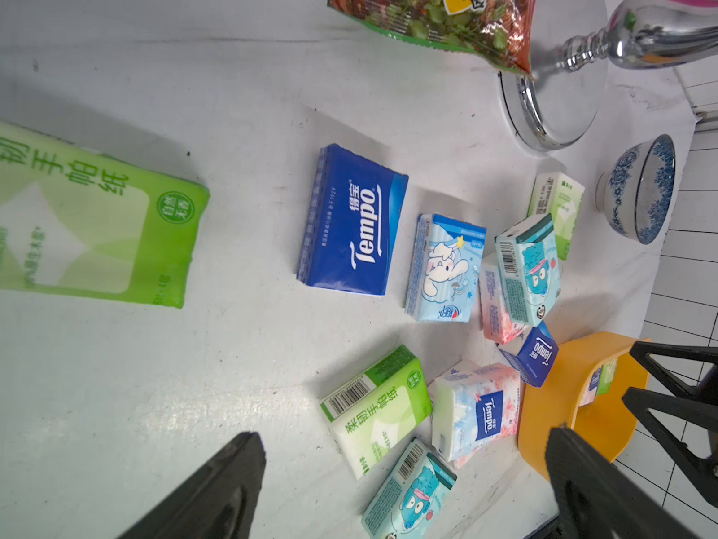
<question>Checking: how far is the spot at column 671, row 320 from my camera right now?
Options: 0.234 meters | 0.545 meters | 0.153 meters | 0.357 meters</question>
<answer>0.545 meters</answer>
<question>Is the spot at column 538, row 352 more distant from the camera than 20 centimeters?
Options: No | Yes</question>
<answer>Yes</answer>
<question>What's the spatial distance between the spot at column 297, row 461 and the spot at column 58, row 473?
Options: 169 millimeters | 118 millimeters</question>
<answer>118 millimeters</answer>
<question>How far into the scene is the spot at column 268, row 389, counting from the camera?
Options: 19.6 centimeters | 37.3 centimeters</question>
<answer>19.6 centimeters</answer>
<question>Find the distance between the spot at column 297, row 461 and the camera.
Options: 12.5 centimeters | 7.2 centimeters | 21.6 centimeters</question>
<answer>21.6 centimeters</answer>
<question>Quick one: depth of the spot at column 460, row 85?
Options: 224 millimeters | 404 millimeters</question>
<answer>224 millimeters</answer>
